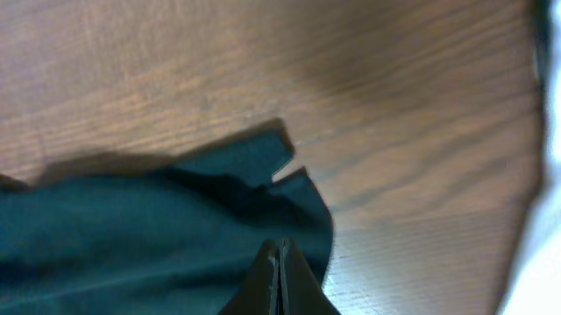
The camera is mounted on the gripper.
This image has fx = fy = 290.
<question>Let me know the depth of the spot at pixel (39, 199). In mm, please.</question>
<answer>It's roughly 214 mm from the lens.</answer>
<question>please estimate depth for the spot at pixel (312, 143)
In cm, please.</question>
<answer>The camera is 18 cm from the spot at pixel (312, 143).</answer>
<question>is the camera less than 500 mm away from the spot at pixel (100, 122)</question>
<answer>yep</answer>
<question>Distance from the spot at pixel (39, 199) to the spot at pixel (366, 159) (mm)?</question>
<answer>Straight line: 242 mm.</answer>
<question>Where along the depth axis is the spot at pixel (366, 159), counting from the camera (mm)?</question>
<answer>It's roughly 178 mm from the lens.</answer>
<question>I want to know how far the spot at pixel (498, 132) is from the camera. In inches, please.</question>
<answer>Around 6 in.</answer>
